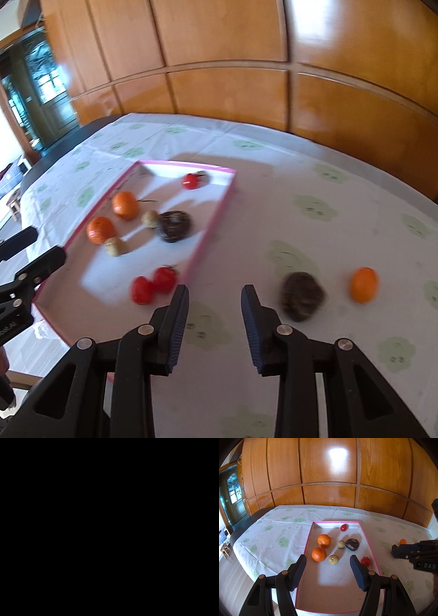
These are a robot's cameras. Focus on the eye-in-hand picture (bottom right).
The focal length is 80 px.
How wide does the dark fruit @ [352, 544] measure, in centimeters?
4.2
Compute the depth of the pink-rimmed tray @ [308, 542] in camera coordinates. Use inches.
9.8
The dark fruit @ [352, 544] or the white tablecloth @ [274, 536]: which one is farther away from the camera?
white tablecloth
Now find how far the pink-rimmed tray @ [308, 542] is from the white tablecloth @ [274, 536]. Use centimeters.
19.0
